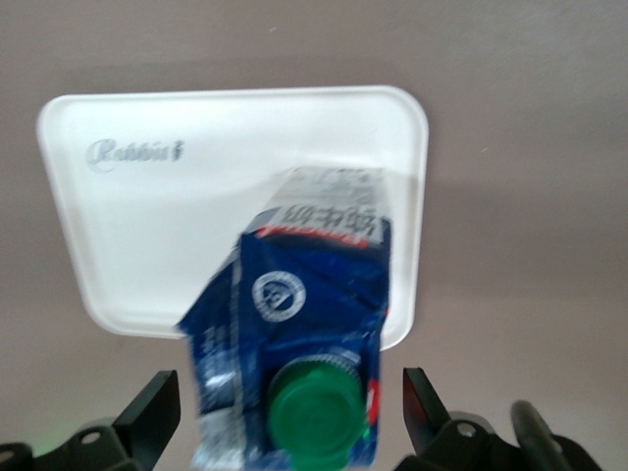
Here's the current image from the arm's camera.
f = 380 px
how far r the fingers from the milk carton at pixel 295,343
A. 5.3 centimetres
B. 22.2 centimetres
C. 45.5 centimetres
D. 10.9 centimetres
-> A
